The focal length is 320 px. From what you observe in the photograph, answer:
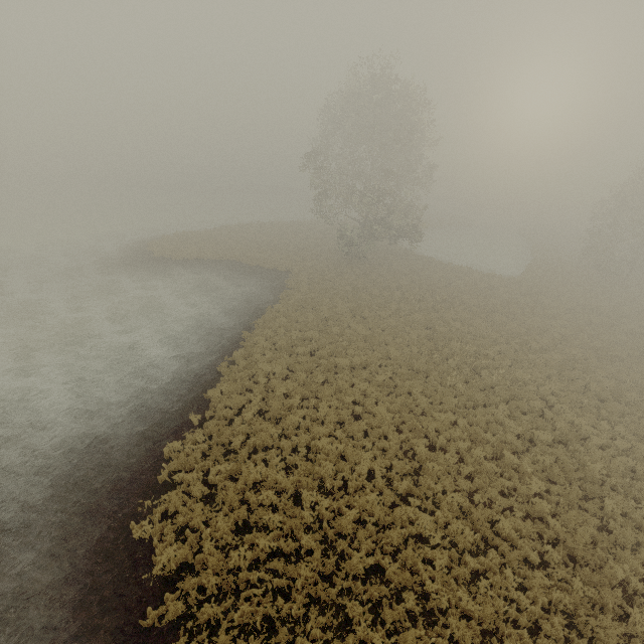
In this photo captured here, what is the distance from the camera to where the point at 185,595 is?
8297 mm

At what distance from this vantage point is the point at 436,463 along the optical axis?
488 inches

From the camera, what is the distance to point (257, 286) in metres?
27.8

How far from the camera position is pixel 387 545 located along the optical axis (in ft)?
32.0

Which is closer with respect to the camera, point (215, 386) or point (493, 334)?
point (215, 386)

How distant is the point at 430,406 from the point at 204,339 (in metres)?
13.2

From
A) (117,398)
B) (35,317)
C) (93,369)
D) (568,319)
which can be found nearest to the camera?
(117,398)

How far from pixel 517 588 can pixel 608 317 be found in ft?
87.9

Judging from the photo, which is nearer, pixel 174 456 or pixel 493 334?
pixel 174 456

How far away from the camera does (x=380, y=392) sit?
1619 cm

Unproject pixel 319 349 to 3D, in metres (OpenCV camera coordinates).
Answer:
(-0.15, 1.65, 19.23)

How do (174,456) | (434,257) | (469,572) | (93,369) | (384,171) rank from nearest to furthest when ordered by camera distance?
(469,572), (174,456), (93,369), (384,171), (434,257)

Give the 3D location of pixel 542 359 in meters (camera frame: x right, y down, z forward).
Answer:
(13.41, 2.29, 19.55)

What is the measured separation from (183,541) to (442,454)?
9542 mm

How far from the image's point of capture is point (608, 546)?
10.2 metres

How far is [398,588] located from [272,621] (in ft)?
11.3

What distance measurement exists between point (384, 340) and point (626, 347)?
55.6 ft

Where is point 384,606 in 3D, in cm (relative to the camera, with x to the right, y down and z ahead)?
(157, 708, 802)

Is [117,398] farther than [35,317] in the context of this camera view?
No

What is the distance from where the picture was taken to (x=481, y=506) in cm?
1084
